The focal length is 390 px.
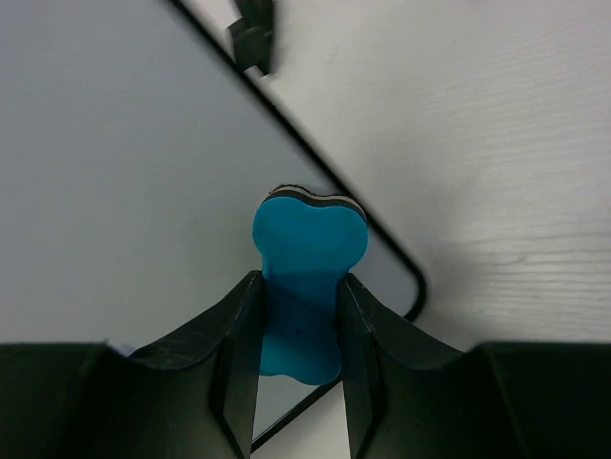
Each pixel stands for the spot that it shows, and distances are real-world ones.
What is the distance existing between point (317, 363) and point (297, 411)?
0.267 ft

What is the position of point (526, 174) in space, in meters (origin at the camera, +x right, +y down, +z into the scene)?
(0.092, -0.023, 0.162)

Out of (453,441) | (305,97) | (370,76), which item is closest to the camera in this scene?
(453,441)

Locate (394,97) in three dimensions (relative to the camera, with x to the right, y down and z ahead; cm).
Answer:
(4.9, -7.2, 21.2)

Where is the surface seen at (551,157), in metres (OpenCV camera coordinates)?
(0.100, -0.029, 0.157)

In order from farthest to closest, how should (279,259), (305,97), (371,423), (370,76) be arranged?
(305,97) > (370,76) > (279,259) > (371,423)

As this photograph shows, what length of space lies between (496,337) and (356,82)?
0.159 m

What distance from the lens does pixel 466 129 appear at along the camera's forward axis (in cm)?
18.3

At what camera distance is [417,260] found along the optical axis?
0.185 metres

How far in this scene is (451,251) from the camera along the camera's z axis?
0.577 ft

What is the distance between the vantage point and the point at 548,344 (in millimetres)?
35

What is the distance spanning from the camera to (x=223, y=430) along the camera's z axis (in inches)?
3.04

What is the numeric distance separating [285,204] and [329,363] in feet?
0.208

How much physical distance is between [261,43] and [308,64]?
4.3cm

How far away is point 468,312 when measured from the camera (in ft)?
0.544

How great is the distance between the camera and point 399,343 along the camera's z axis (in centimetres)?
7.9

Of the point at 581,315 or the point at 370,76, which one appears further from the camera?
the point at 370,76

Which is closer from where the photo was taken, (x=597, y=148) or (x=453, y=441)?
(x=453, y=441)

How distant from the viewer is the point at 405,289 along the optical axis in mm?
186

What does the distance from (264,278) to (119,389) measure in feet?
0.318

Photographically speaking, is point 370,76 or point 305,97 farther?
point 305,97

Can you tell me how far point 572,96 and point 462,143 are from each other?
0.149 ft

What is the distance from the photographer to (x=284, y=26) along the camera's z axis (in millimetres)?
290
